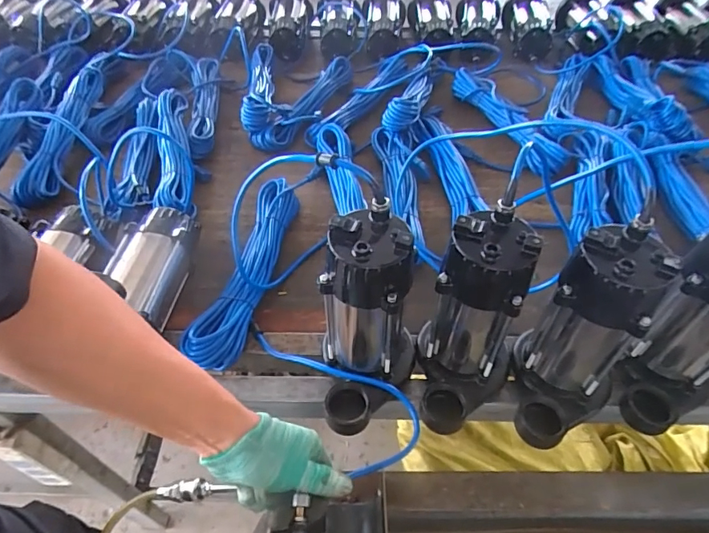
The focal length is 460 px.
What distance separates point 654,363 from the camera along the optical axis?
564 millimetres

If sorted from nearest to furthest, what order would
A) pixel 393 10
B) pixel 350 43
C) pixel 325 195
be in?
pixel 325 195, pixel 350 43, pixel 393 10

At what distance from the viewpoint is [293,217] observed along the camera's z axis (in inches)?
30.91

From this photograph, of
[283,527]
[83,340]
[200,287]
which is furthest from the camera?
[200,287]

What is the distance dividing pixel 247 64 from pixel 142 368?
0.807 meters

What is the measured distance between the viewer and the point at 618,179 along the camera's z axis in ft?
2.464

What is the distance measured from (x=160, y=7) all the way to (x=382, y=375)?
3.721 ft

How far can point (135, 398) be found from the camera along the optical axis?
1.266 ft

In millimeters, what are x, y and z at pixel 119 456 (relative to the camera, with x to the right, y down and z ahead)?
(-674, 543, 1313)

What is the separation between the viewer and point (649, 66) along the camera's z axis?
3.371 feet

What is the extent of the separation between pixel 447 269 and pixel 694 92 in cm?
89.5

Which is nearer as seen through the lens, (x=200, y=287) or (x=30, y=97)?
(x=200, y=287)

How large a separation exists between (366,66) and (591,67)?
50.2 centimetres

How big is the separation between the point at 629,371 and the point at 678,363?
0.177ft

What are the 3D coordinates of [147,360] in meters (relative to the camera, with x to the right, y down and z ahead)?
(-0.176, 0.079, 0.389)

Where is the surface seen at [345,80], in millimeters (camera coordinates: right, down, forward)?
(-21, -420, 1037)

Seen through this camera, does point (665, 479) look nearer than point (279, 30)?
Yes

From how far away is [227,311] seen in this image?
62.3cm

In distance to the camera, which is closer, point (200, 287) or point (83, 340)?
point (83, 340)

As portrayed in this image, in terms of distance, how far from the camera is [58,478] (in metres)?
0.753

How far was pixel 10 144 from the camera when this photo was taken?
2.865 feet

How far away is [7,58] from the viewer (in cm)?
109.6

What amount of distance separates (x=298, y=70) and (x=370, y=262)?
32.93 inches
